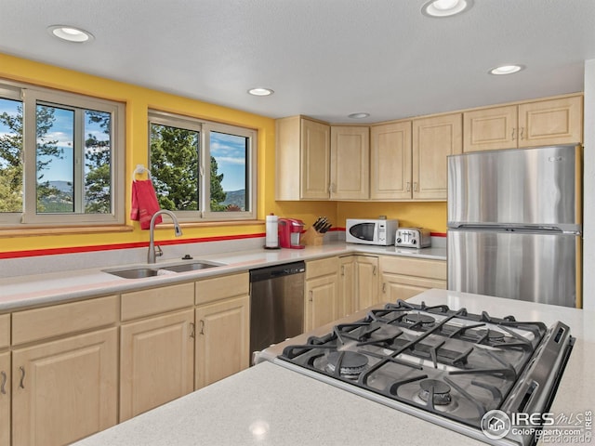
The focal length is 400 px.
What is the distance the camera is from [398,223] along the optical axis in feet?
13.5

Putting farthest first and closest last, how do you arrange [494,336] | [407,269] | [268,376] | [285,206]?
[285,206] > [407,269] > [494,336] > [268,376]

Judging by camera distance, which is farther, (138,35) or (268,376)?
(138,35)

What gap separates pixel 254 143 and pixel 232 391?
3.19 metres

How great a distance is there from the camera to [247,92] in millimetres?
2941

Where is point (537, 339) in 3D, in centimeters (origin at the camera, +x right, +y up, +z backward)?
(64, -31, -107)

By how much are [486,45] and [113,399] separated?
2659mm

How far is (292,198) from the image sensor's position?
3.79 metres

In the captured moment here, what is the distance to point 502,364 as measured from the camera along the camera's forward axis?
35.6 inches

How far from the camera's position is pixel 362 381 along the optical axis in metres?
0.80

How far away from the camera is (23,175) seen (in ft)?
7.74

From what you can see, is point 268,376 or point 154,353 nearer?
point 268,376

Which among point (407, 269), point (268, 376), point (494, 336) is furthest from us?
point (407, 269)

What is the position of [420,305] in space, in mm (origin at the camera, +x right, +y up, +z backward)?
(448, -299, -1448)

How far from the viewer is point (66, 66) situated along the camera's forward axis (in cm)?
239

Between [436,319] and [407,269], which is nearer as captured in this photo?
[436,319]

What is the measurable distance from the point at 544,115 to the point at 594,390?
2766 millimetres

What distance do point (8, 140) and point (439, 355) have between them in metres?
2.57

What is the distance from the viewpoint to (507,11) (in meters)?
1.72

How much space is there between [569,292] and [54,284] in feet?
9.99

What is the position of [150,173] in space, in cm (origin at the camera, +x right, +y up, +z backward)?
(-106, 36, -286)

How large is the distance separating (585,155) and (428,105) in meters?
1.27

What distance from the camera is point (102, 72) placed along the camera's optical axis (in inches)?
98.1
